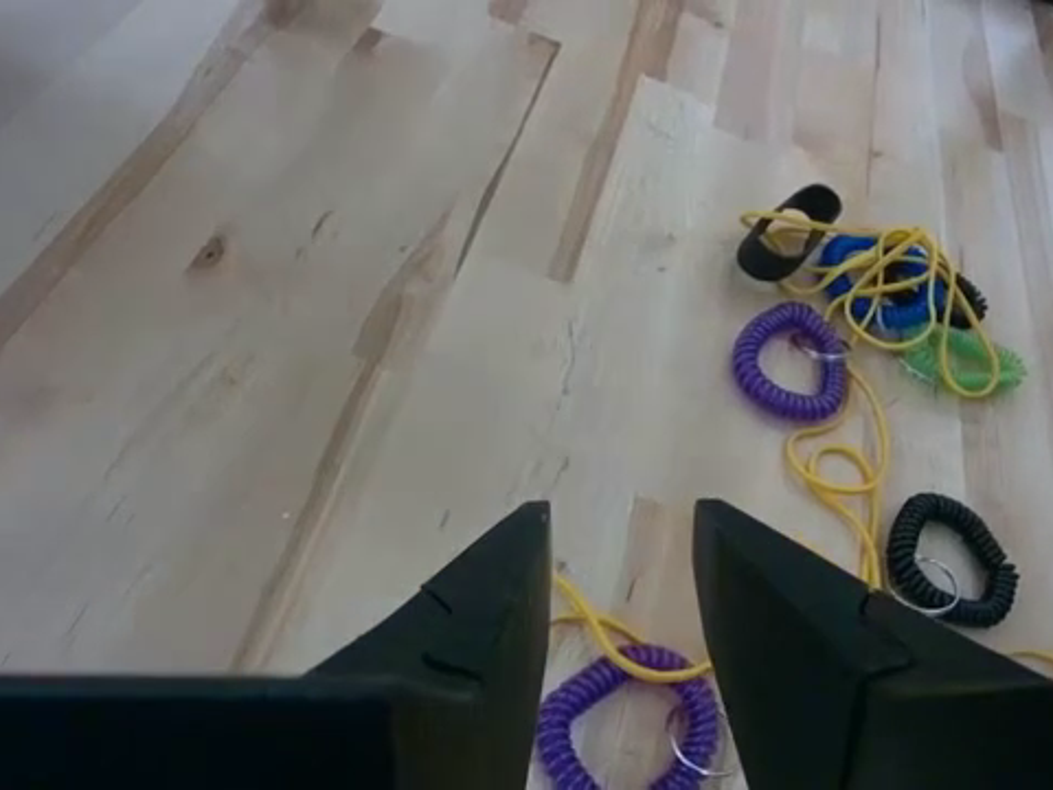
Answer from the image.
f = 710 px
Suppose the purple coil located at <793, 317> gets flicked horizontally so it leaves the picture as soon as possible. Does it go right or left? right
Would denying that the black coil located at <979, 613> is to the right of the purple coil located at <793, 317> be a mistake? yes
Is the claim 'the black coil located at <979, 613> is not on the right side of the photo' correct? no
